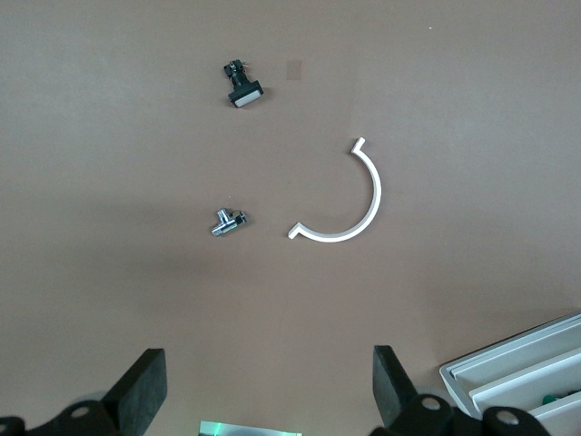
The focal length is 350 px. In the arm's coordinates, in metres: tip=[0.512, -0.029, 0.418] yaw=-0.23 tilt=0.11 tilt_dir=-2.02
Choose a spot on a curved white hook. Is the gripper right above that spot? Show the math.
Curved white hook: at (300, 227)
Spot straight below the gripper: (293, 209)
Gap right in the picture ≈ 0.011 m
Gap up in the picture ≈ -0.026 m
Picture right, in the arm's axes = (cos(yaw), sin(yaw)) = (cos(-0.23), sin(-0.23)) = (0.974, -0.228)
Picture up, in the arm's axes = (-sin(yaw), cos(yaw)) = (0.228, 0.974)
Move = gap right · picture right + gap up · picture up = 0.011 · (0.974, -0.228) + (-0.026) · (0.228, 0.974) = (0.005, -0.028) m
Target = tip + move = (0.512, -0.029) + (0.005, -0.028) = (0.517, -0.057) m
Distance to move = √(0.005² + (-0.028)²) = 0.028 m
Lined up (within 0.02 m)? 0.028 ≥ 0.02, so no
